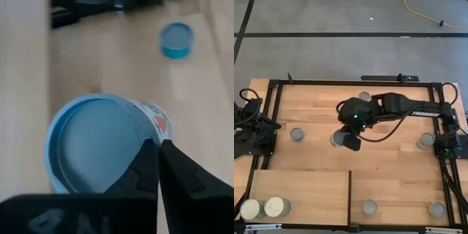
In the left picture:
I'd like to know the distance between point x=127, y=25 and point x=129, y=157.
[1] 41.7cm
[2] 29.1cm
[1]
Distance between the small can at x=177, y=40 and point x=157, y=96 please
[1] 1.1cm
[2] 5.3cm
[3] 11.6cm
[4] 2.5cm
[3]
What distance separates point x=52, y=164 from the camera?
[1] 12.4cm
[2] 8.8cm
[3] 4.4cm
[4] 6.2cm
[1]
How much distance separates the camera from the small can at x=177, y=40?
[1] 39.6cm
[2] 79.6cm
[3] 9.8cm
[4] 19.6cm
[1]
